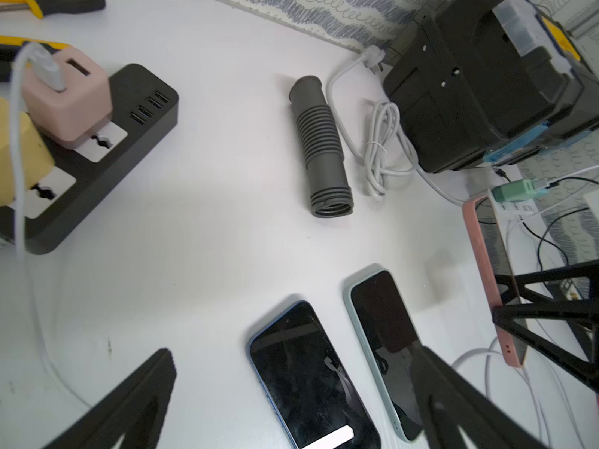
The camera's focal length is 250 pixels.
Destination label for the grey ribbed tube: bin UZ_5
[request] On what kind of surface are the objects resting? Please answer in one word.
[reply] Table
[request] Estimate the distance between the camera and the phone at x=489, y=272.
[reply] 257 millimetres
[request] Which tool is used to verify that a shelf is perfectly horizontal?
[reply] A spirit level.
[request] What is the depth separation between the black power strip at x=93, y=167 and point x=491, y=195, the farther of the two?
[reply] 271 millimetres
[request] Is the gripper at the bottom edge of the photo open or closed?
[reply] The gripper is open.
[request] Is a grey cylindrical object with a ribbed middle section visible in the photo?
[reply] Yes, it is visible.
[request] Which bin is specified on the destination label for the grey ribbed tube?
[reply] The specified bin is UZ_5.
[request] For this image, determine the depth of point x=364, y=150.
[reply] 361 millimetres
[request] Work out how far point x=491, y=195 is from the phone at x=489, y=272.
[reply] 250 millimetres
